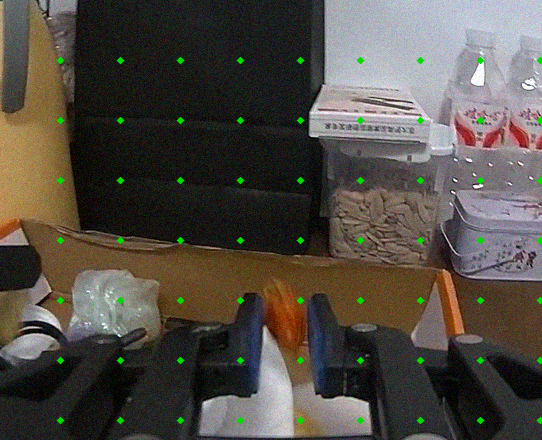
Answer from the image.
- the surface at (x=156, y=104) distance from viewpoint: 45.5 centimetres
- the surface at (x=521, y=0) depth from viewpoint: 43.8 centimetres
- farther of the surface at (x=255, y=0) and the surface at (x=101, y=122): The surface at (x=101, y=122)
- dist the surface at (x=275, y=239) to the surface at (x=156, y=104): 17.6 centimetres
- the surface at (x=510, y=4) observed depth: 44.3 centimetres
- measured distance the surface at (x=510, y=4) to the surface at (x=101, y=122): 45.6 centimetres
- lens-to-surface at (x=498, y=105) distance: 45.0 centimetres
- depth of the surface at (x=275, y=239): 46.6 centimetres
